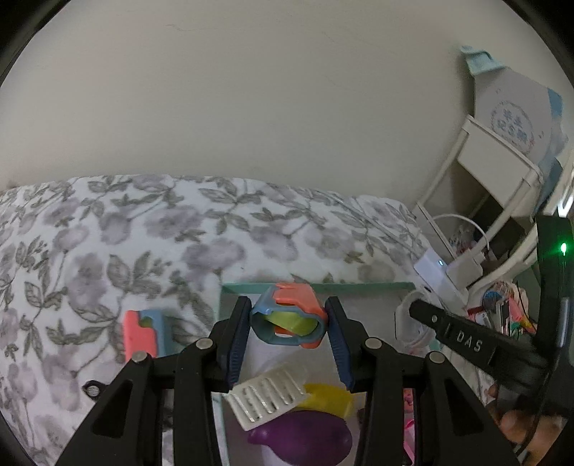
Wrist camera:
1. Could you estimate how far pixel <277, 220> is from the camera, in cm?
30.3
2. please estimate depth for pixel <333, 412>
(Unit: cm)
11.9
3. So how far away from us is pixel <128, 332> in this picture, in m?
0.138
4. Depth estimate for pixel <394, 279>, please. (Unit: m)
0.288
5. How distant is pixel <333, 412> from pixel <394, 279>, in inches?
8.7
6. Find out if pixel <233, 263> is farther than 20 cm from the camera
yes
